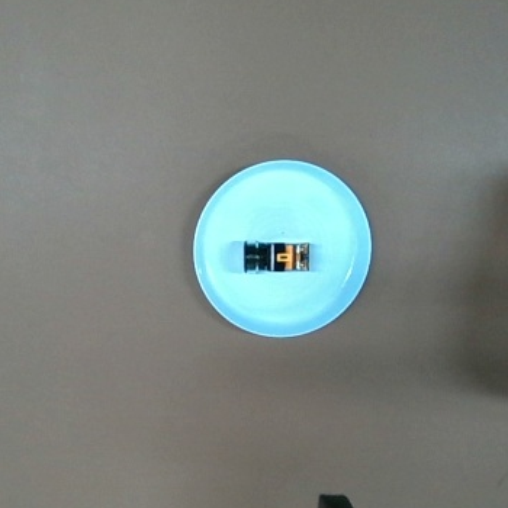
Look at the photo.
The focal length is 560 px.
### Test: the light blue plate width greater than 13 cm?
yes

